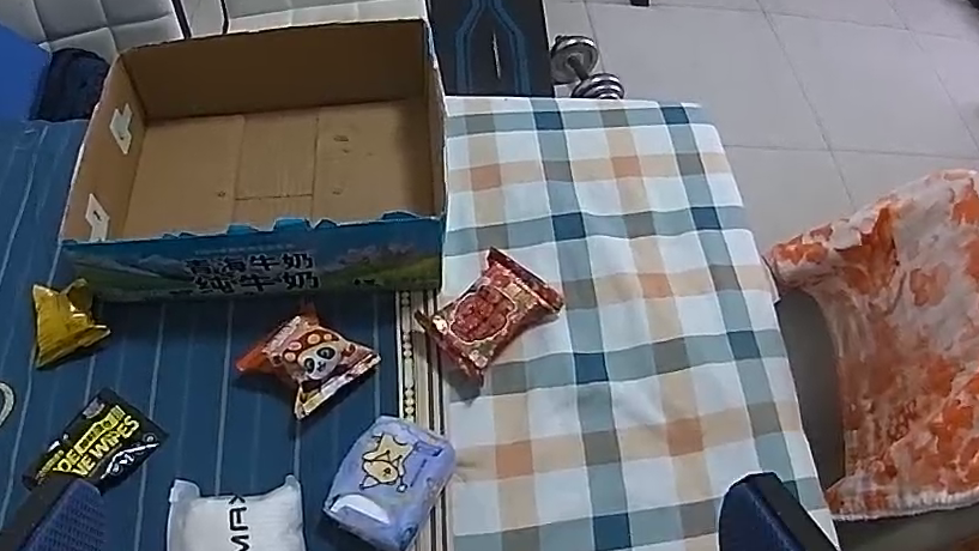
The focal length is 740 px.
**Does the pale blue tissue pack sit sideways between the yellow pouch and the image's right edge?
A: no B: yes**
B

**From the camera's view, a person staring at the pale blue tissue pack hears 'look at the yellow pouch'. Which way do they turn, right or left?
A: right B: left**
B

